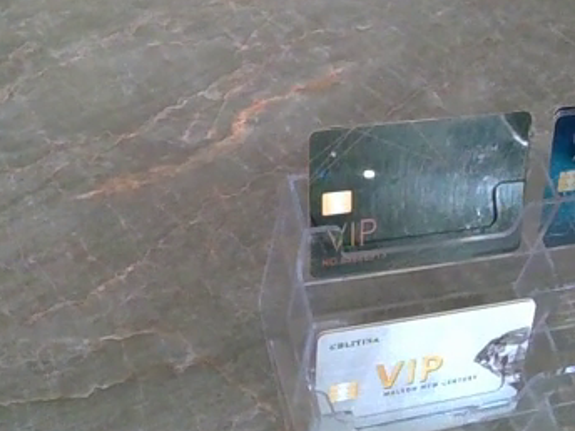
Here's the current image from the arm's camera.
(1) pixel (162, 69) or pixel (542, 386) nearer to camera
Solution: pixel (542, 386)
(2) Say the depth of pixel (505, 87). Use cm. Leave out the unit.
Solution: 42.3
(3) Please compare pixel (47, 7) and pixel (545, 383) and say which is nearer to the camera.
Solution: pixel (545, 383)
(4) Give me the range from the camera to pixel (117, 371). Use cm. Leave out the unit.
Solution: 28.3
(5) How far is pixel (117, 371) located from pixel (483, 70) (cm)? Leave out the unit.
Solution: 29.7
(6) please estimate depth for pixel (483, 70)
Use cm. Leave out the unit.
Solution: 42.9
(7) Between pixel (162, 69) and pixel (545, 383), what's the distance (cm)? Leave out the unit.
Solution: 26.5
